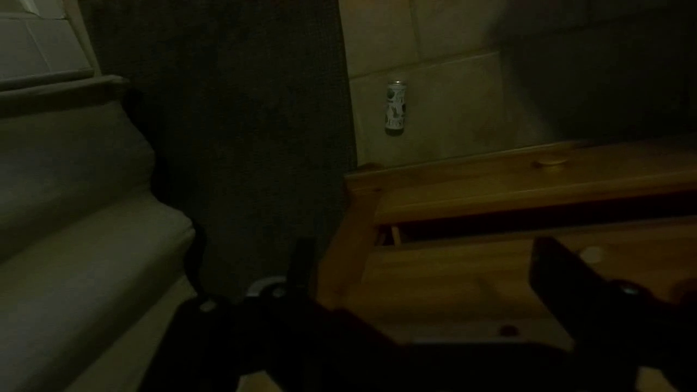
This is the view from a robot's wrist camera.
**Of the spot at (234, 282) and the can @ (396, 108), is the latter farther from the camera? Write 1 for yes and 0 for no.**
0

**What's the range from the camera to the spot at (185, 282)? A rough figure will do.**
Roughly 99 cm

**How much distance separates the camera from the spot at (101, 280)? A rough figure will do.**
Roughly 73 cm

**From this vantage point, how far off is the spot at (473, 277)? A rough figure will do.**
Roughly 44 cm

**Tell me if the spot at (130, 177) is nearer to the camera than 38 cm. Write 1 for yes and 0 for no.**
0

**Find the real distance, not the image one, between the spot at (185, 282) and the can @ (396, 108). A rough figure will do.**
Roughly 66 cm

